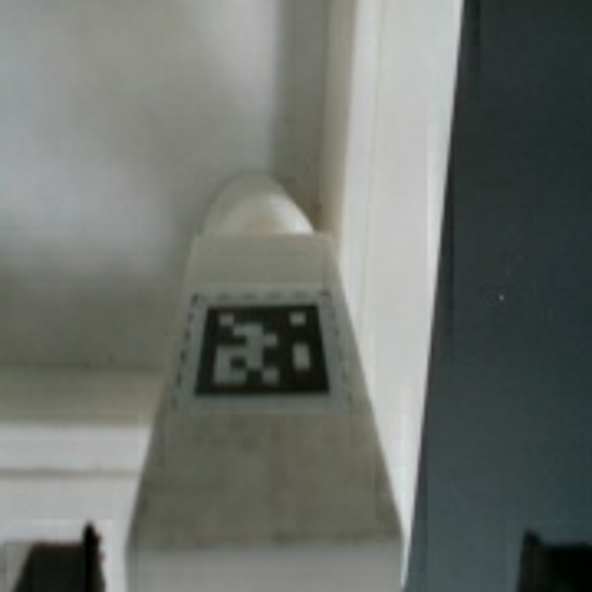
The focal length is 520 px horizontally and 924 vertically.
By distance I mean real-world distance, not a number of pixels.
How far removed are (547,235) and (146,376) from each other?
0.137m

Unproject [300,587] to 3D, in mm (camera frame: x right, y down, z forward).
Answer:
(1, 20, 63)

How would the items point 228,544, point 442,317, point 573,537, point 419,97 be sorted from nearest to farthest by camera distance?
point 228,544, point 419,97, point 442,317, point 573,537

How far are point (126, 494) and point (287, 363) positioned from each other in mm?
67

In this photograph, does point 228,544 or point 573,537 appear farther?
point 573,537

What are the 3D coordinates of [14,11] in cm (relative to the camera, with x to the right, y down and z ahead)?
(-7.4, -4.2, 13.4)

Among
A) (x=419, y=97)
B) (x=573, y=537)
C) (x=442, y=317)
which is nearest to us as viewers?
(x=419, y=97)

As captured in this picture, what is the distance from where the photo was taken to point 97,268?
147mm

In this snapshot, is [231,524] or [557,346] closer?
[231,524]

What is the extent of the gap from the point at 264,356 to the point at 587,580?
0.167 feet

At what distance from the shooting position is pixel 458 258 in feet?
0.580

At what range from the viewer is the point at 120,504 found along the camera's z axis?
0.432ft

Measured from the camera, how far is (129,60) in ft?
0.467

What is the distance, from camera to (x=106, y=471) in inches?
5.12

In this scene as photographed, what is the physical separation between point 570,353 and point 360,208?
0.337 ft

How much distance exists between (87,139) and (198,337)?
7.3 cm

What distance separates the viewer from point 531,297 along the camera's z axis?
185 millimetres

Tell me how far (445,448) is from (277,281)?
0.105 m

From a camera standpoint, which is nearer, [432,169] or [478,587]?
[432,169]

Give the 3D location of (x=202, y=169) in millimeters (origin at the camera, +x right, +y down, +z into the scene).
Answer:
(-27, -21, 150)

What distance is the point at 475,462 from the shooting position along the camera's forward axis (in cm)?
18.9

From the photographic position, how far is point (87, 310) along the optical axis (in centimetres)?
14.8

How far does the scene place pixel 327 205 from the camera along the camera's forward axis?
14.9 centimetres
